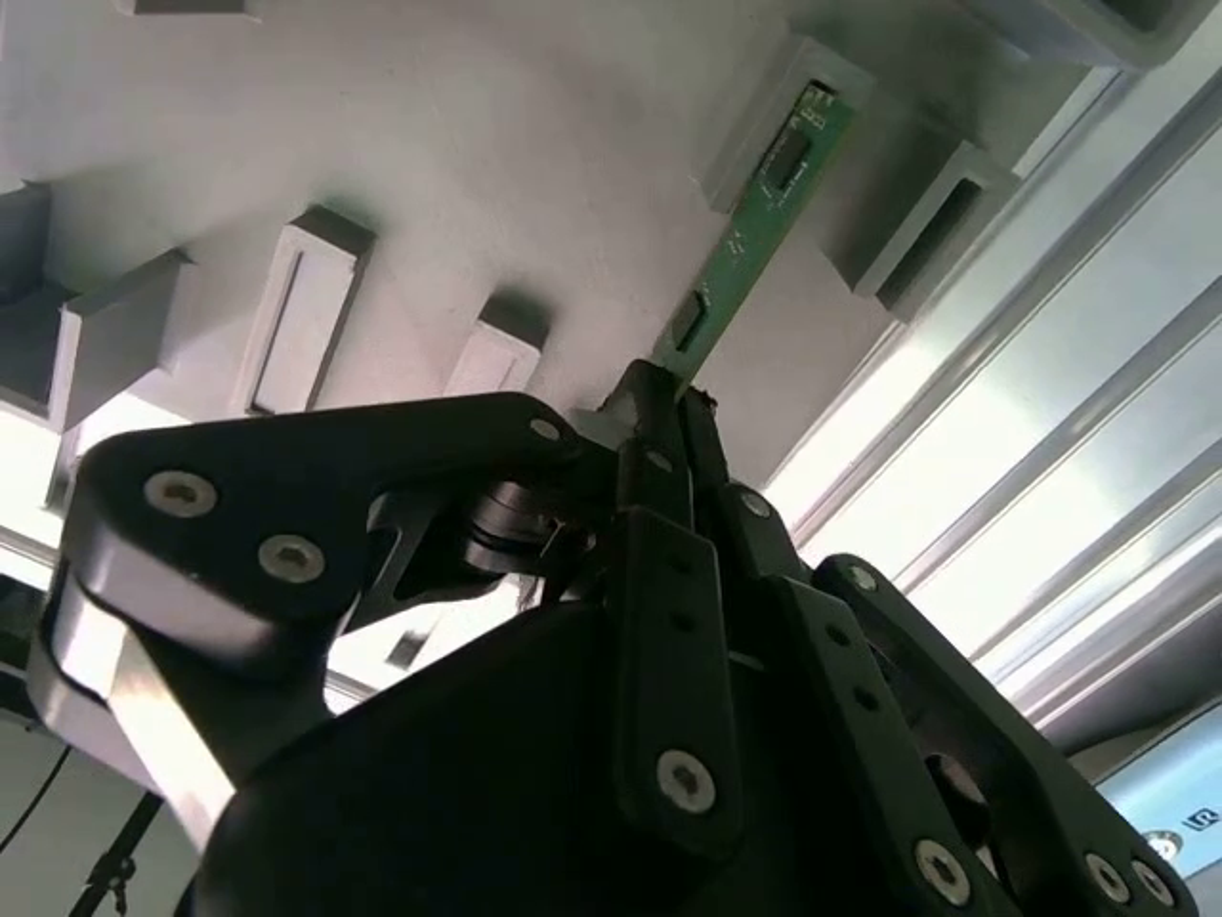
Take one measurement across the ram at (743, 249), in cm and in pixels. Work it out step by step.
Real span ≈ 6.2 cm
Opposite edges: (674, 373), (834, 90)
Span in pixels = √((834 − 674)² + (373 − 90)²) = 325 px
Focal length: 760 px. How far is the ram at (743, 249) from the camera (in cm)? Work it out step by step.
Depth = focal length × real span ÷ span in pixels = 760 × 6.2 ÷ 325 = 14.5 cm
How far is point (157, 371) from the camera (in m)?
0.202
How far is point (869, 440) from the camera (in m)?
0.211
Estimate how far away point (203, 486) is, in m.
0.077
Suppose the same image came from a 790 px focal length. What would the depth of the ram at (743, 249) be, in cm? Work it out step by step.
Depth = focal length × real span ÷ span in pixels = 790 × 6.2 ÷ 325 = 15.1 cm
